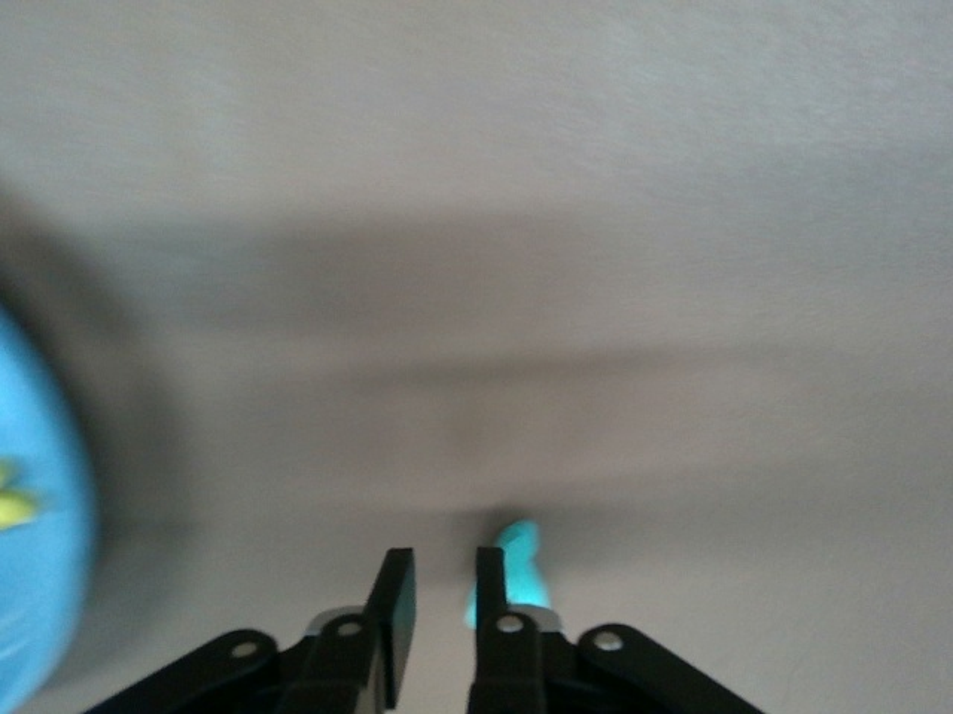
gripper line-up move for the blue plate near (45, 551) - left 12 centimeters and up 0 centimeters
